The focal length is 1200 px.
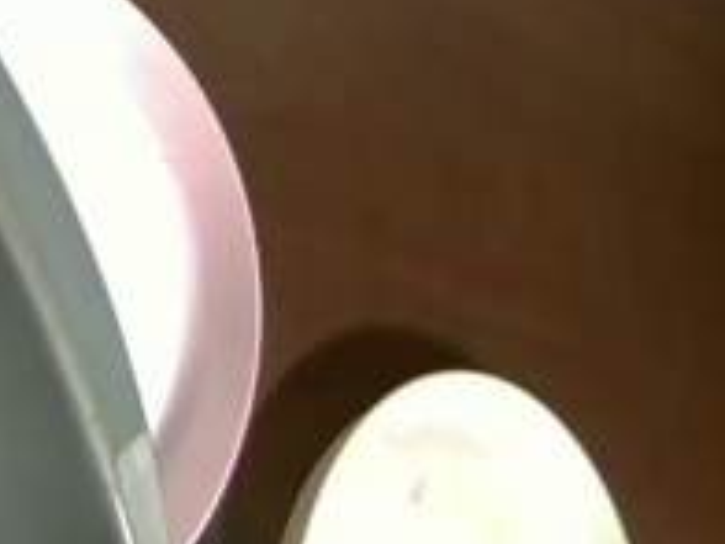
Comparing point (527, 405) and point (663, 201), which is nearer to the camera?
point (527, 405)

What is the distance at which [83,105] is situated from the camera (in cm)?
32.8

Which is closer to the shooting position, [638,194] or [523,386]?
[523,386]

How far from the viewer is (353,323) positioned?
0.426 metres

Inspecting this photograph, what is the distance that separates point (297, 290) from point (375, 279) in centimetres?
4.1

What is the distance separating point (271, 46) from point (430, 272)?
10.6cm

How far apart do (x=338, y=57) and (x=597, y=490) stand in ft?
0.629

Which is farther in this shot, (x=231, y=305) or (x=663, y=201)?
(x=663, y=201)

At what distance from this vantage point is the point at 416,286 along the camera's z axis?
457mm

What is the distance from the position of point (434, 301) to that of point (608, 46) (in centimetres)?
20.9

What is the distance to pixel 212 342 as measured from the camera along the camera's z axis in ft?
1.127

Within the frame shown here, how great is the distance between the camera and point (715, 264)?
2.070 feet

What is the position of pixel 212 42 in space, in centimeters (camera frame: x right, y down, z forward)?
(-5.2, -7.9, 40.6)

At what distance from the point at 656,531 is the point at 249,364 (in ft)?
0.853

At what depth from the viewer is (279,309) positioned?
15.79 inches

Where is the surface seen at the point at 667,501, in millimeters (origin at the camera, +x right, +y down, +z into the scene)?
(126, 96, 550)

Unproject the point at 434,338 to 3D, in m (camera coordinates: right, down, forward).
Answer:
(0.025, 0.024, 0.457)

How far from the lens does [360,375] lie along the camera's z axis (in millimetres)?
423

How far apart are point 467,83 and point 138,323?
0.227 m

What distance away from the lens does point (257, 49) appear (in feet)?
1.380

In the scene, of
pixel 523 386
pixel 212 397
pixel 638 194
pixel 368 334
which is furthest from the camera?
pixel 638 194

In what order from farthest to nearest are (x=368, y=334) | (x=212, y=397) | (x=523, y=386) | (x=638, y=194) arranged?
(x=638, y=194), (x=523, y=386), (x=368, y=334), (x=212, y=397)

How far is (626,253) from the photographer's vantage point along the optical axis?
1.877ft
